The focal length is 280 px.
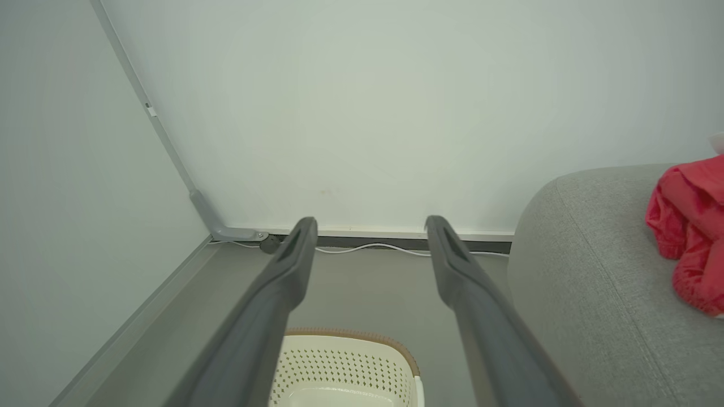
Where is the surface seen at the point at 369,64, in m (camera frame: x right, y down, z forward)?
(0.013, -0.256, 0.523)

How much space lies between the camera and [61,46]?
0.490 meters

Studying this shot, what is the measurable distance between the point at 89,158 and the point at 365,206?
586 millimetres

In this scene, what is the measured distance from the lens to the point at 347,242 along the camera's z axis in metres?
0.770

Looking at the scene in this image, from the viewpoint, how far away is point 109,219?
0.571 meters

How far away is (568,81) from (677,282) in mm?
382

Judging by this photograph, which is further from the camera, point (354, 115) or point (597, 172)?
point (354, 115)

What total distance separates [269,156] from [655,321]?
27.23 inches

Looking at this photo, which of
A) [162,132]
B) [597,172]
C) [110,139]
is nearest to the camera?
[597,172]

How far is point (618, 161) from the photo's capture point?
511 mm

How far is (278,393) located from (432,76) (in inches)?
24.21

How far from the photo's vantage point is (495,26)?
17.62 inches

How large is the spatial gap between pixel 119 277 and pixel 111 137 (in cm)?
30.1

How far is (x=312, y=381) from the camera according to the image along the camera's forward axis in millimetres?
476

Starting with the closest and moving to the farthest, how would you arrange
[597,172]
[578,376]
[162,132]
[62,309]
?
[578,376], [597,172], [62,309], [162,132]

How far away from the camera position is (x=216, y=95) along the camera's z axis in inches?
24.59

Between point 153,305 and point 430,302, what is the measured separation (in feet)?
2.133

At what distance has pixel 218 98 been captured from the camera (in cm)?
62.9

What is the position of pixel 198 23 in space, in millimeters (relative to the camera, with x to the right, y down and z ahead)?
(-327, -355, 545)

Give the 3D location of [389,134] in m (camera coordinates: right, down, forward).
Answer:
(0.056, -0.141, 0.589)

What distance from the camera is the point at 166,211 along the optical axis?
2.284 feet

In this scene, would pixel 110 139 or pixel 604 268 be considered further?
pixel 110 139

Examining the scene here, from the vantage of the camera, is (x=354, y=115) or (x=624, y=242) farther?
(x=354, y=115)
